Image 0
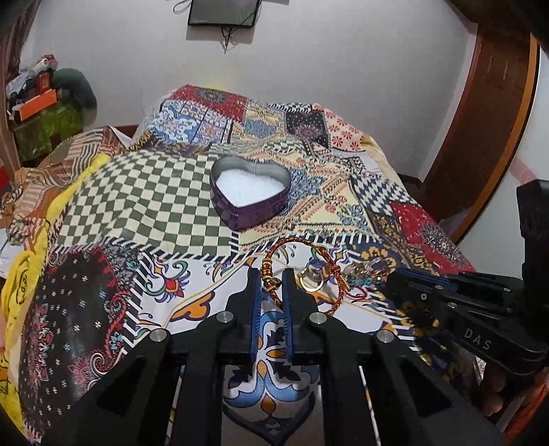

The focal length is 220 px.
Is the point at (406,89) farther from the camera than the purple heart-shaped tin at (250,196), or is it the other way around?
The point at (406,89)
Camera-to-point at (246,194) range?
9.8 inches
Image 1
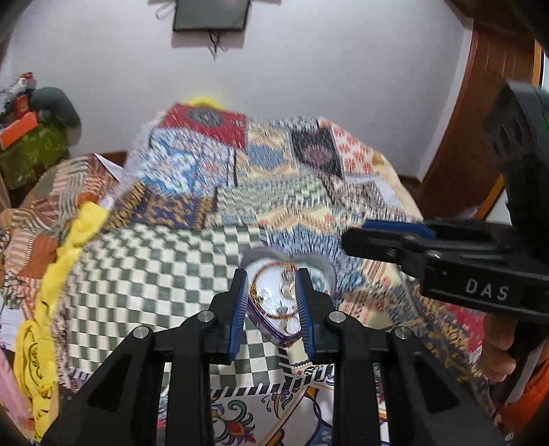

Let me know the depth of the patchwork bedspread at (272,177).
18.6 inches
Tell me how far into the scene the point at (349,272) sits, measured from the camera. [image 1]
9.6 inches
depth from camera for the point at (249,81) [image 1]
42.6 inches
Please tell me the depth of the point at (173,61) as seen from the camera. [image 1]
34.4 inches
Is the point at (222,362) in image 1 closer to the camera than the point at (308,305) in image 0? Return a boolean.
True
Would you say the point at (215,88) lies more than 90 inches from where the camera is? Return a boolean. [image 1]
False
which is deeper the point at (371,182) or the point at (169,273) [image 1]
The point at (371,182)
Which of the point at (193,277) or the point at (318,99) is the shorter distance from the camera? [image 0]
The point at (193,277)
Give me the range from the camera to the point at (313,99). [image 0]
51.6 inches
